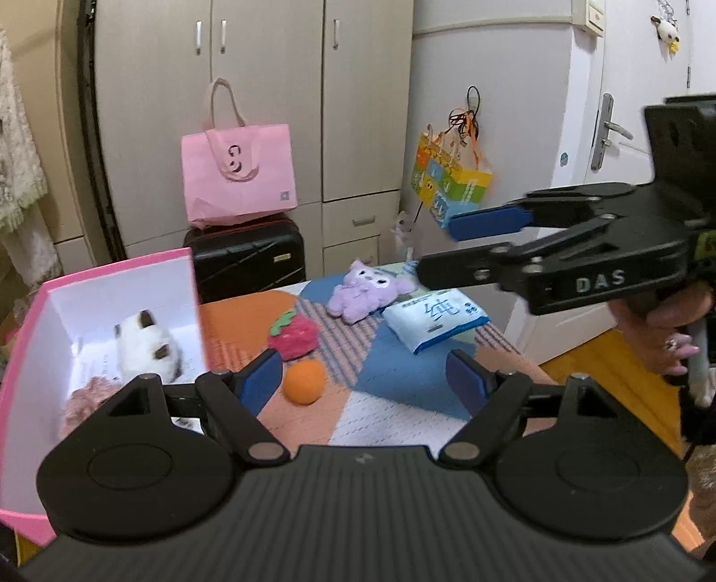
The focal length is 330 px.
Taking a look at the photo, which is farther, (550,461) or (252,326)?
(252,326)

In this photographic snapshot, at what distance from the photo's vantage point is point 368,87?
39.50 inches

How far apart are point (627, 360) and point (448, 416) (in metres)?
1.52

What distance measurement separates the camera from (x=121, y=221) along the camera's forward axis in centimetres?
80.9

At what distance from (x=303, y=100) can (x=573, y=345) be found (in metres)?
1.43

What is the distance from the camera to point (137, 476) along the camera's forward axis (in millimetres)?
42

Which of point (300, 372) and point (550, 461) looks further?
point (300, 372)

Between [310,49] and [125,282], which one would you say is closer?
[125,282]

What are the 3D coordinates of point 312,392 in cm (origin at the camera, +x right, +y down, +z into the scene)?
(-4.7, 11.1, 30.1)

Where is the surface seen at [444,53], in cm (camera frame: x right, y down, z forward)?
(27.5, -73.9, 90.4)

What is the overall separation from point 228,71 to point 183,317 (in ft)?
2.50

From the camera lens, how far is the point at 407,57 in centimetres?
100.1

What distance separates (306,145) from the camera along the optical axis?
101.1 centimetres

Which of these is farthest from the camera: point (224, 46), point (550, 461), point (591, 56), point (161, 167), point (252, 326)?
point (161, 167)

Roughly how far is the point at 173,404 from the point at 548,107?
86.1cm

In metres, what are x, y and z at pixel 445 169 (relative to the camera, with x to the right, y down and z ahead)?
(0.235, -0.300, 0.884)

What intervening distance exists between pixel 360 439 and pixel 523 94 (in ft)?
2.75

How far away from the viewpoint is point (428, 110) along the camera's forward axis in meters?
1.06

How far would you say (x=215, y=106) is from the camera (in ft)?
2.62

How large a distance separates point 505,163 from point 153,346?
0.87 meters

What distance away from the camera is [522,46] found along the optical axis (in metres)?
0.62

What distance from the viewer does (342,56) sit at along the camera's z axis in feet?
2.96

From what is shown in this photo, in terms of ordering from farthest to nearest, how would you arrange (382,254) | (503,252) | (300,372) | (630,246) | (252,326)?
(382,254)
(252,326)
(300,372)
(503,252)
(630,246)
